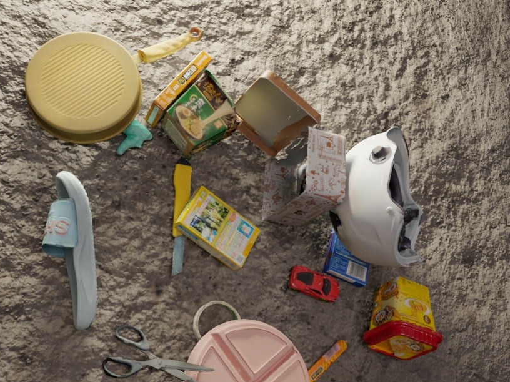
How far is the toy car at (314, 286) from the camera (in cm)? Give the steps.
Edges: (289, 274), (339, 293)
True size ≈ 9.9 cm
Size in the image = √((339 − 289)² + (293 − 274)²) = 53 px
Focal length ≈ 570 px
Depth = focal length × true size ÷ size in the image = 570 × 9.9 ÷ 53 = 106.5 cm
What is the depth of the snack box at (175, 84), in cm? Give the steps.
Edges: (206, 52), (146, 123)
True size ≈ 17.0 cm
Size in the image = √((206 − 146)² + (123 − 52)²) = 93 px
Depth = focal length × true size ÷ size in the image = 570 × 17.0 ÷ 93 = 104.2 cm
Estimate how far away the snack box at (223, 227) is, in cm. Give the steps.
Edges: (186, 204), (250, 250)
True size ≈ 14.0 cm
Size in the image = √((250 − 186)² + (250 − 204)²) = 79 px
Depth = focal length × true size ÷ size in the image = 570 × 14.0 ÷ 79 = 101.0 cm
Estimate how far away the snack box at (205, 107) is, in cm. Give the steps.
Edges: (169, 137), (227, 93)
True size ≈ 13.1 cm
Size in the image = √((227 − 169)² + (137 − 93)²) = 73 px
Depth = focal length × true size ÷ size in the image = 570 × 13.1 ÷ 73 = 102.3 cm
